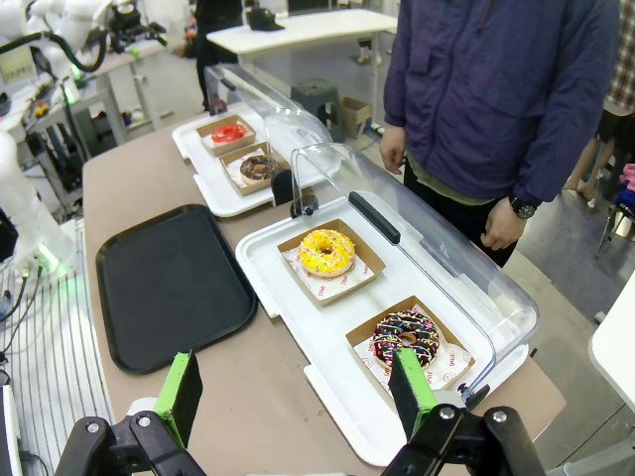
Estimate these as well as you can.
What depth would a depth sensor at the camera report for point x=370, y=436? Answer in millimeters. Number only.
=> 407
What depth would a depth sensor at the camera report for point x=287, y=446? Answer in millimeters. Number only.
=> 411
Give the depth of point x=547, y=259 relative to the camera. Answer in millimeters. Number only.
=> 1703
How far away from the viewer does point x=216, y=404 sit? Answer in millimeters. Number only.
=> 456
